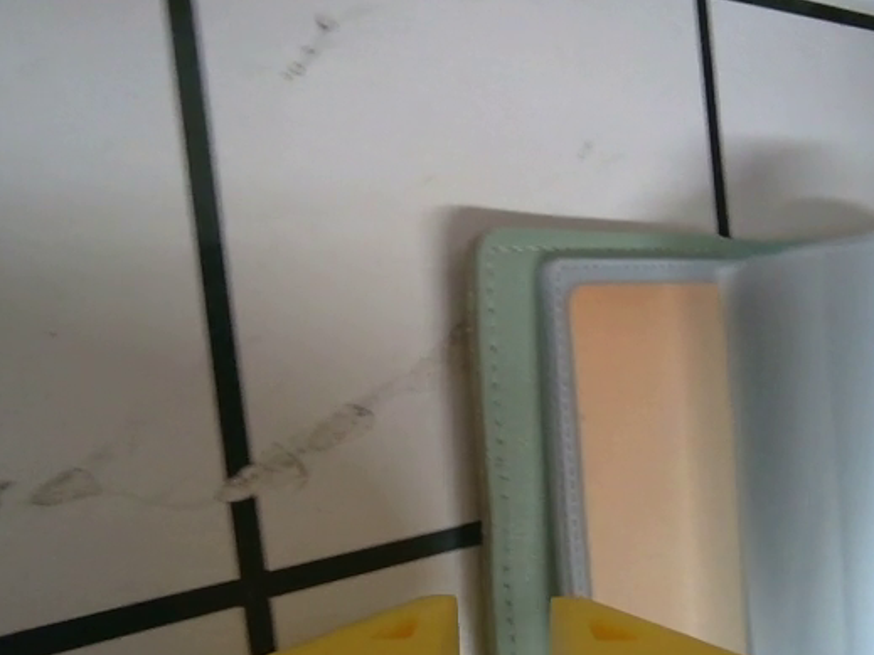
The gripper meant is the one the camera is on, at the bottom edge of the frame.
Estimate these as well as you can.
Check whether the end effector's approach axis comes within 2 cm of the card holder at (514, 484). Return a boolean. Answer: True
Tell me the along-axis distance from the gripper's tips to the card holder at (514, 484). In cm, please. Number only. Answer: 2.2
